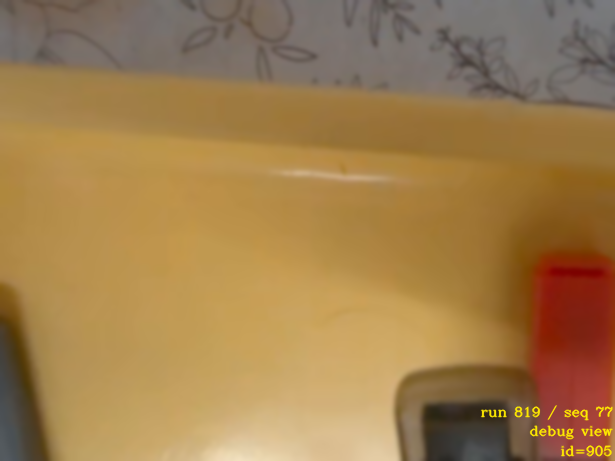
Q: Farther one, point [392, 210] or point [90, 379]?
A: point [90, 379]
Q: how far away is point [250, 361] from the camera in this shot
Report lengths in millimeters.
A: 142 millimeters
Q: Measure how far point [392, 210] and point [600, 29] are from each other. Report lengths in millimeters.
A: 55 millimeters
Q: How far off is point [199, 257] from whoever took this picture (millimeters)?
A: 140 millimeters
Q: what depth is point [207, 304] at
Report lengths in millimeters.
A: 142 millimeters
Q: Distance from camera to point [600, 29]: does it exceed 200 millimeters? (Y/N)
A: N
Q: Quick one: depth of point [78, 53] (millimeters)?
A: 142 millimeters
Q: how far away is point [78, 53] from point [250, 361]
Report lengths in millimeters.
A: 71 millimeters
